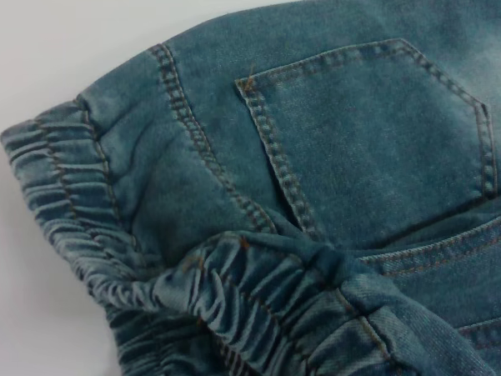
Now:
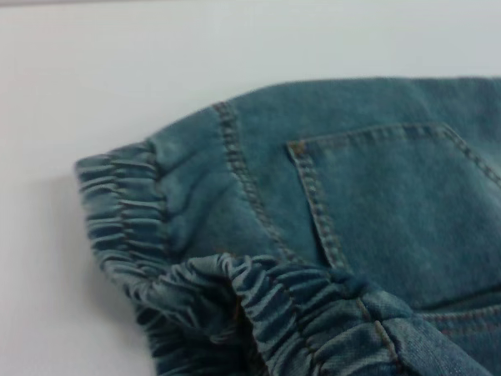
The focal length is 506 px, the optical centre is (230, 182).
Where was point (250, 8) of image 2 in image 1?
out of view
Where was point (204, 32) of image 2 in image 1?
out of view
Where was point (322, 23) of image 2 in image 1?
out of view
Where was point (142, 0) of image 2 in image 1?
out of view
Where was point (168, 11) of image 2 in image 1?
out of view
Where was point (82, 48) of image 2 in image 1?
out of view
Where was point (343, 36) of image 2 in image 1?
out of view
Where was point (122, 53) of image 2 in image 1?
out of view
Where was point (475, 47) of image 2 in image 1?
out of view
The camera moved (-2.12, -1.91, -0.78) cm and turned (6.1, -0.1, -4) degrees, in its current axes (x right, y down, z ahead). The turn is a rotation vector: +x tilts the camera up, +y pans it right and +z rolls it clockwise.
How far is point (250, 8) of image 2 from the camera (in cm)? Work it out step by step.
Same point in image 1: out of view, so can't triangulate
Depth ≈ 40.8 cm
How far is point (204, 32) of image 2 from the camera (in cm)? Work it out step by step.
Same point in image 1: out of view, so can't triangulate
Depth ≈ 38.4 cm
